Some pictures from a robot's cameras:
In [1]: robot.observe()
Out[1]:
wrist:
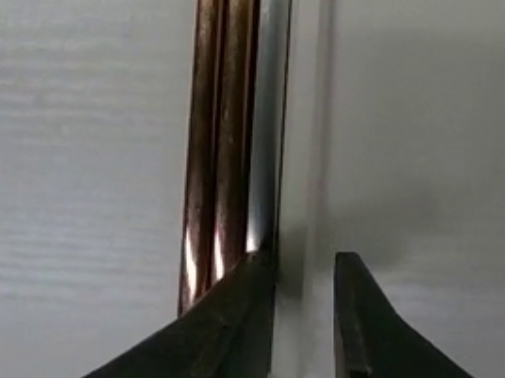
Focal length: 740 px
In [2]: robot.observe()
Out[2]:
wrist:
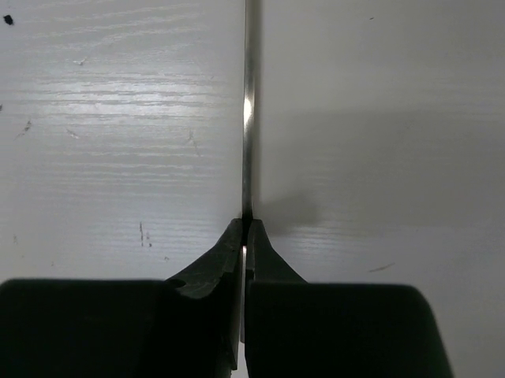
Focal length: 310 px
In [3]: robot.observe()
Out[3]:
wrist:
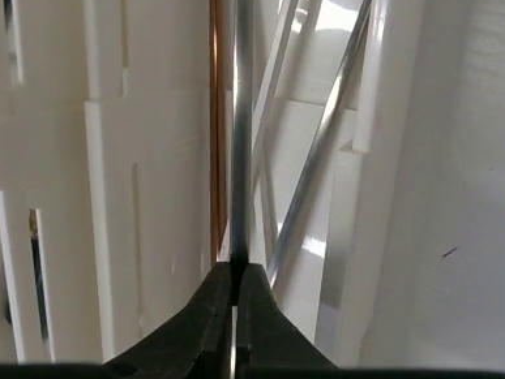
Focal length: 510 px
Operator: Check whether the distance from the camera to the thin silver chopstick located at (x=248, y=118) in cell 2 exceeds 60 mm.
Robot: Yes.
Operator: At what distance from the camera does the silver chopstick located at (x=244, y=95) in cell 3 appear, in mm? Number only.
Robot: 202
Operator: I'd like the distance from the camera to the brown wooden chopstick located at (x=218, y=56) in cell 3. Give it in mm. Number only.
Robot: 209
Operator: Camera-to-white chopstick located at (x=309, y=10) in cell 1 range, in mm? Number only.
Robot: 138
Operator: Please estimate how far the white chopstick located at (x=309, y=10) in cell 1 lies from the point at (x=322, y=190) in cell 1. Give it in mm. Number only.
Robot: 37
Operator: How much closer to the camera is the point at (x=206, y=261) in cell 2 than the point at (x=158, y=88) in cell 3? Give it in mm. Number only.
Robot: 100
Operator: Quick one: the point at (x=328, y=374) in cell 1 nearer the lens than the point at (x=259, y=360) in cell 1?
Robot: No.
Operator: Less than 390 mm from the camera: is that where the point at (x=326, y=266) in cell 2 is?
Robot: Yes.
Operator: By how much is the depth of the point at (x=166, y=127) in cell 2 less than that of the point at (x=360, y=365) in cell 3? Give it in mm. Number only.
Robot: 83
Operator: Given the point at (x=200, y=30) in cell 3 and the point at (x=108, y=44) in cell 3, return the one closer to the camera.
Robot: point at (x=108, y=44) in cell 3
